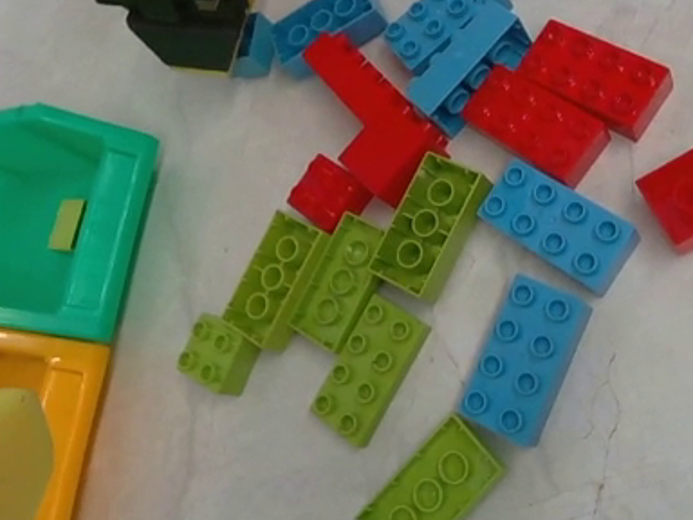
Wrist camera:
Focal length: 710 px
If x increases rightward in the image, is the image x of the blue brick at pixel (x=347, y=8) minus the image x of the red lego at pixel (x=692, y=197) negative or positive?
Negative.

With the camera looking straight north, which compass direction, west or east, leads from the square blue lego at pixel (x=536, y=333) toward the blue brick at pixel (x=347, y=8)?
West.

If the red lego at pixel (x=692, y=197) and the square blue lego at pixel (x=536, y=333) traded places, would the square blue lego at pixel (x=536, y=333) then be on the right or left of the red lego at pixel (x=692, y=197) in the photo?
Right.

